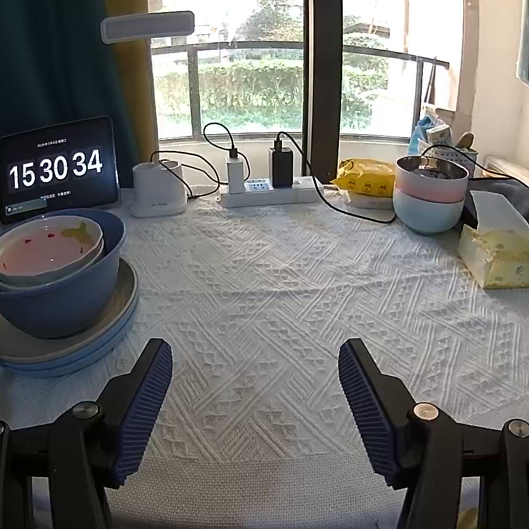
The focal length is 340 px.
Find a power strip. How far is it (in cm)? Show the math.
Pixel: (258, 190)
Opposite edges: (219, 195), (315, 188)
Apparent size = sqrt((315 - 219)^2 + (195 - 188)^2) = 96 px
Physical size ≈ 17.2 cm
Depth = focal length * physical size / apparent size = 340 * 17.2 / 96 = 60.9 cm
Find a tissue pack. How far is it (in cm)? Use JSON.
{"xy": [501, 258], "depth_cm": 34.7}
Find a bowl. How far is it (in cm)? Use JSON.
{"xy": [427, 218], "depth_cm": 45.8}
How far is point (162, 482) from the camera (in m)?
0.20
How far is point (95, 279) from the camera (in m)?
0.27
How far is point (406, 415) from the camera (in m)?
0.07
